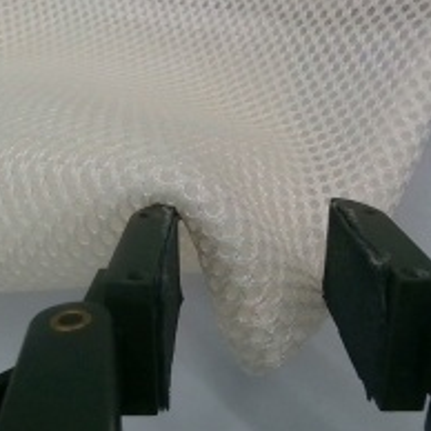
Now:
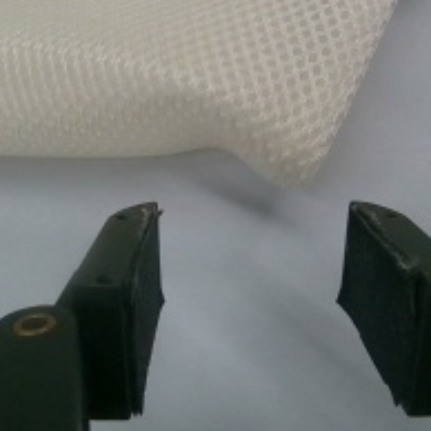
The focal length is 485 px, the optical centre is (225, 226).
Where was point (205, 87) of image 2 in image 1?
moved
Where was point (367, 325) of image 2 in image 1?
on the gripper
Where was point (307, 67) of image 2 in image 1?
moved
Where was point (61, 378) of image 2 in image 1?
on the gripper
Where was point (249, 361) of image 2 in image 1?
out of view
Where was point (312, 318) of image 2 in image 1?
out of view
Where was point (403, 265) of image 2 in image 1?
on the gripper
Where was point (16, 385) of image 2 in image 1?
on the gripper
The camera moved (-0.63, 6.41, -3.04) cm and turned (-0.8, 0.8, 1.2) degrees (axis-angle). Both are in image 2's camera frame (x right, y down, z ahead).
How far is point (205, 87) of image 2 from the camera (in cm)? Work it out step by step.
Same point in image 1: it moved, so can't triangulate
Depth ≈ 15.6 cm
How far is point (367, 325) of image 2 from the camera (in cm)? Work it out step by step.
Same point in image 1: it moves with the camera, so can't triangulate
Depth ≈ 8.8 cm
